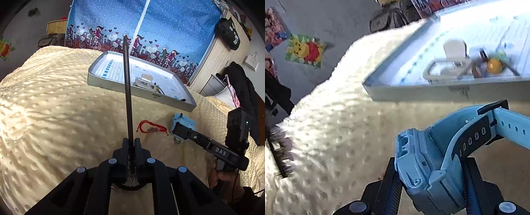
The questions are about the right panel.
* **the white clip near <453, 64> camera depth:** 24.6 cm.
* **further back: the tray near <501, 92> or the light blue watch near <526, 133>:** The tray.
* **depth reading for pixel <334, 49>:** 225.8 cm.
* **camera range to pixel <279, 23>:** 188.1 cm.
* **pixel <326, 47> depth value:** 220.3 cm.
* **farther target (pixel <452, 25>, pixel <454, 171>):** Pixel <452, 25>.
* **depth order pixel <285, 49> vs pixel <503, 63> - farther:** Pixel <285, 49>.
